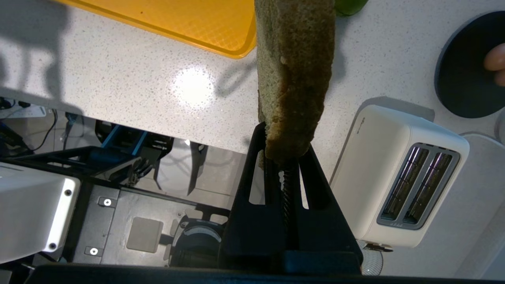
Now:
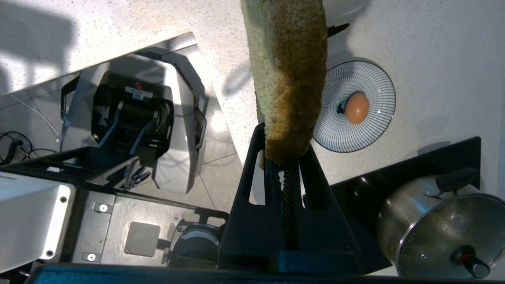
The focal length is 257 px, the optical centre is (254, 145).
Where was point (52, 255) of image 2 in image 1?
[55, 248]
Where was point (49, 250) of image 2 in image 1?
[52, 243]
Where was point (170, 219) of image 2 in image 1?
[173, 215]
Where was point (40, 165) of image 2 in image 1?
[45, 160]
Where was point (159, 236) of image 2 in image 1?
[162, 231]
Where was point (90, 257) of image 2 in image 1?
[92, 251]
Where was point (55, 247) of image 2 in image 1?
[58, 239]
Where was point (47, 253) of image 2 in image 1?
[50, 246]
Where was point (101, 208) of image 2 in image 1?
[105, 202]
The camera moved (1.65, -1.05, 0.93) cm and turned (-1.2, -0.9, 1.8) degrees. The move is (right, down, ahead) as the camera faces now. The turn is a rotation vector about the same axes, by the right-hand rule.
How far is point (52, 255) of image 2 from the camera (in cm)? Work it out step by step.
In image 1: (55, 248)
Lens distortion: small
Corrected for the turn = (55, 248) rotated by (1.2, 0.9, -1.8) degrees = (66, 247)
Parallax in x = 66 − 52 = 14 px
Pixels from centre = 66 − 254 = -188 px
Depth = (focal length × move right − pixels from centre × move ahead) ÷ parallax = (257 × 1.65 − (-188) × 0.93) ÷ 14 = (424.05 − (-174.84)) ÷ 14 = 598.89 ÷ 14 = 42.8 cm
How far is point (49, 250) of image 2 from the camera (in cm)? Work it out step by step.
In image 1: (52, 243)
Lens distortion: small
Corrected for the turn = (52, 243) rotated by (1.2, 0.9, -1.8) degrees = (63, 242)
Parallax in x = 63 − 49 = 14 px
Pixels from centre = 63 − 254 = -191 px
Depth = (focal length × move right − pixels from centre × move ahead) ÷ parallax = (257 × 1.65 − (-191) × 0.93) ÷ 14 = (424.05 − (-177.63)) ÷ 14 = 601.68 ÷ 14 = 43.0 cm
